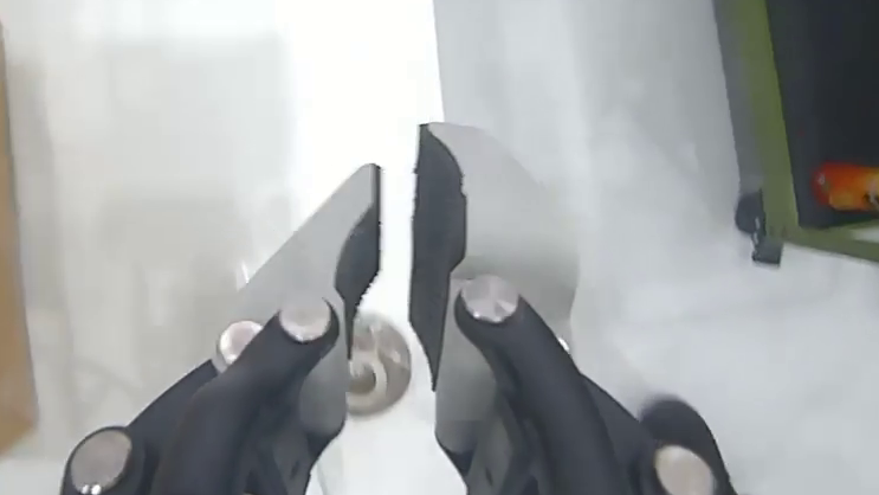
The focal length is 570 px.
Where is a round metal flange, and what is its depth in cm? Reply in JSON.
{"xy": [381, 351], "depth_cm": 30.8}
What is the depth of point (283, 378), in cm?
7.8
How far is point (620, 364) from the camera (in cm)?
92.3
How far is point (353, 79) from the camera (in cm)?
30.8
